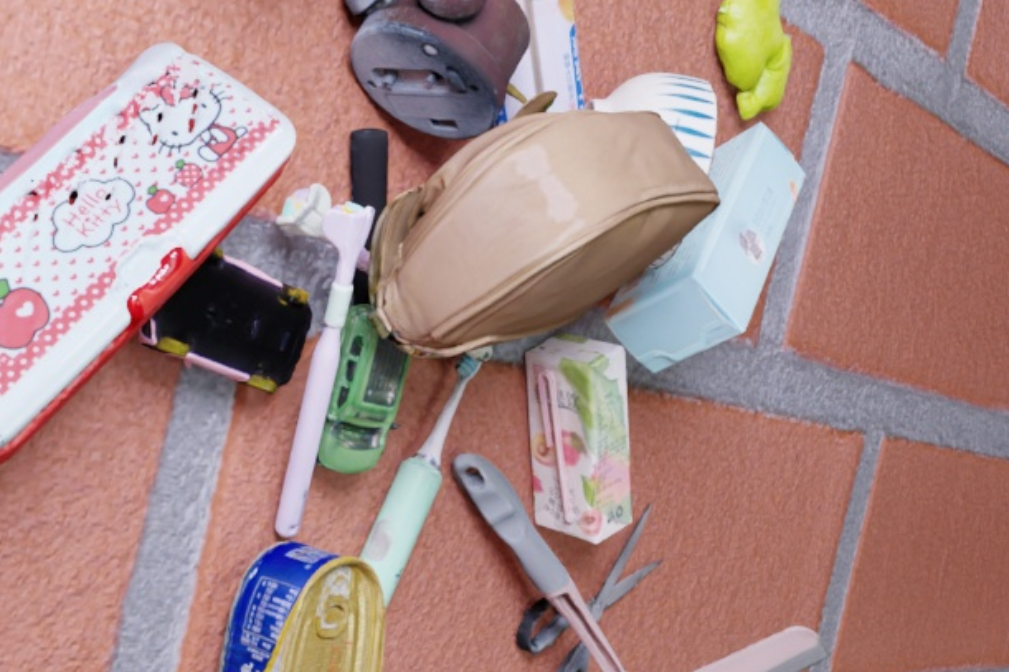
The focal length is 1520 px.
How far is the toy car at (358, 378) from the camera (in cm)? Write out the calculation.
Opposite edges: (369, 305), (336, 472)
True size ≈ 8.8 cm
Size in pixels = √((369 − 336)² + (472 − 305)²) = 170 px
Distance = focal length × true size ÷ size in pixels = 1520 × 8.8 ÷ 170 = 78.7 cm
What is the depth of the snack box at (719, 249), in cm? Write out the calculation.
Opposite edges: (788, 150), (642, 366)
True size ≈ 16.5 cm
Size in pixels = √((788 − 642)² + (366 − 150)²) = 261 px
Distance = focal length × true size ÷ size in pixels = 1520 × 16.5 ÷ 261 = 96.1 cm
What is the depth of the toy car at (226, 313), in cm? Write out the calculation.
Opposite edges: (161, 305), (298, 362)
True size ≈ 6.9 cm
Size in pixels = √((298 − 161)² + (362 − 305)²) = 148 px
Distance = focal length × true size ÷ size in pixels = 1520 × 6.9 ÷ 148 = 70.9 cm
